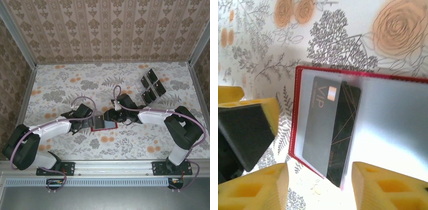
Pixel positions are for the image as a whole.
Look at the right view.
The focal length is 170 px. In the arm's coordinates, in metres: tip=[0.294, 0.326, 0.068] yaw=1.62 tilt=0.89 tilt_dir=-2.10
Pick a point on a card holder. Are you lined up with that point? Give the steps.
Card holder: at (387, 122)
Going straight down, the gripper lands at: (370, 150)
Error right in the image: about 0.014 m
Error up in the image: about 0.022 m
Image right, in the arm's axes = (cos(yaw), sin(yaw)) = (cos(1.62), sin(1.62)) = (-0.049, 0.999)
Image up, in the arm's axes = (-sin(yaw), cos(yaw)) = (-0.999, -0.049)
Move = error right * image right + error up * image up = 0.014 * (-0.049, 0.999) + 0.022 * (-0.999, -0.049) = (-0.023, 0.013) m
Target = tip + move = (0.294, 0.326) + (-0.023, 0.013) = (0.271, 0.339) m
Distance to move = sqrt((-0.023)^2 + 0.013^2) = 0.026 m
Lined up (within 0.02 m)? 0.026 >= 0.02, so no
